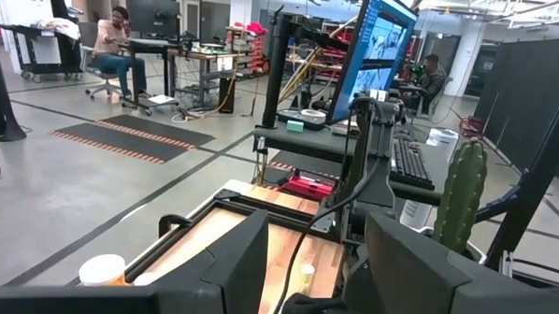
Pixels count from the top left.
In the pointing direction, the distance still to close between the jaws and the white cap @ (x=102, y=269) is 19 centimeters.
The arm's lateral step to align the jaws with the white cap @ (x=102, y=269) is 23 centimeters left.
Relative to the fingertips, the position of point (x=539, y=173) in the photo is higher.
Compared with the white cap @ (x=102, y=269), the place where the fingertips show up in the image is higher.
